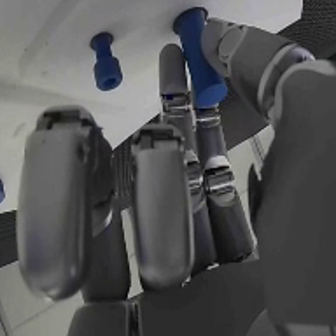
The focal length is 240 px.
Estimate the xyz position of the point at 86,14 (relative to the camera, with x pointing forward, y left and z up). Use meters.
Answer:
(0.099, 0.040, 0.052)

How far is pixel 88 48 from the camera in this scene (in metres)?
0.120

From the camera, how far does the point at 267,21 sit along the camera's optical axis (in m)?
0.170

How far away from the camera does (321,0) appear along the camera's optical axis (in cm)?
17.3

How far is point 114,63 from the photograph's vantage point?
0.113 meters

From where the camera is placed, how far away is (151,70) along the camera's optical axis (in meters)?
0.169

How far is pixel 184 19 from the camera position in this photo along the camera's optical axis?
0.400 feet

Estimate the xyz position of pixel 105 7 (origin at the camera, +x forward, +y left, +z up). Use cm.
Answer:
(9.9, 3.2, 5.5)

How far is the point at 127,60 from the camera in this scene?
0.144 metres

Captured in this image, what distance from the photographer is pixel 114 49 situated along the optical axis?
13.0 cm

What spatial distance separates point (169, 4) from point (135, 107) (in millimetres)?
110

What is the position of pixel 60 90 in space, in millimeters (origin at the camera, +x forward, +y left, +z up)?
(141, 68, 35)

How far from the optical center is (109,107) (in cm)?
19.1
